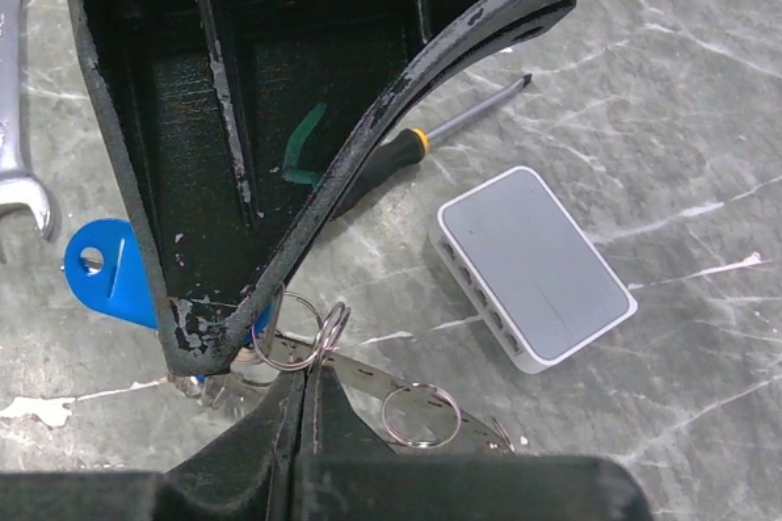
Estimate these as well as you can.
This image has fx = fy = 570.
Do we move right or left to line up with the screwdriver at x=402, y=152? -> Right.
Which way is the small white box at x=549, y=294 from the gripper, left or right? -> Right.
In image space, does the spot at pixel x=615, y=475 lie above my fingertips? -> No.
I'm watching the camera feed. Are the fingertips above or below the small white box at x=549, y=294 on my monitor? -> Below.
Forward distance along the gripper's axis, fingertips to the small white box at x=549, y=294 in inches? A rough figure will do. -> 5 inches.
